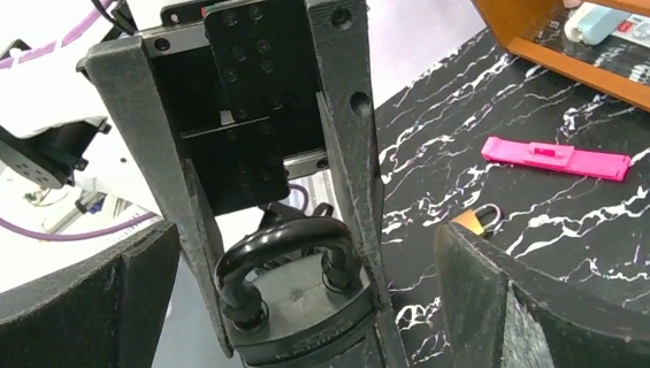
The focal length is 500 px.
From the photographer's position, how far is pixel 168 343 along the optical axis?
0.815 meters

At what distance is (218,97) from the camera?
0.712ft

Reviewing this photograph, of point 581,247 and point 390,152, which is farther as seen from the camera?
point 390,152

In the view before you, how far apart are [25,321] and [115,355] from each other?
3.1 cm

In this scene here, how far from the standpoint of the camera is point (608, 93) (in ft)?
1.693

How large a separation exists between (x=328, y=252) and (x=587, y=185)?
16.53 inches

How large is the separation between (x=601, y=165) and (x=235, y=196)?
40.1cm

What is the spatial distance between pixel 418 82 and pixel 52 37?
1.772 feet

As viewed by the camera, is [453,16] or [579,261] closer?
[579,261]

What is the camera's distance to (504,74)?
2.166 feet

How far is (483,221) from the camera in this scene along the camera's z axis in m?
0.548

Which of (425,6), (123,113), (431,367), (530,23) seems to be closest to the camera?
(123,113)

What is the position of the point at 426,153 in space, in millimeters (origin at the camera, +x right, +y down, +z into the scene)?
(137, -42, 674)

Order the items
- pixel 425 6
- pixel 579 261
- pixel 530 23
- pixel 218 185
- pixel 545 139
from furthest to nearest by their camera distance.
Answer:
pixel 425 6, pixel 530 23, pixel 545 139, pixel 579 261, pixel 218 185

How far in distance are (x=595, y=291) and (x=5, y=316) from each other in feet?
1.508

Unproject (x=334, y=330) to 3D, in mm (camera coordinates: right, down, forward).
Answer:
(3, 51, 175)

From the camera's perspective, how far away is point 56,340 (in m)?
0.081

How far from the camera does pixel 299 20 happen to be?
0.193 m

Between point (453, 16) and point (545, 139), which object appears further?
point (453, 16)

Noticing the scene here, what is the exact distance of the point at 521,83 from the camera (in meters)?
0.630

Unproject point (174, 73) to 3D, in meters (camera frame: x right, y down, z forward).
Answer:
(-0.062, -0.046, 0.206)

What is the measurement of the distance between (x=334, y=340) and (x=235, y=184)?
0.298ft

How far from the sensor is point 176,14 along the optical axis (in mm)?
195
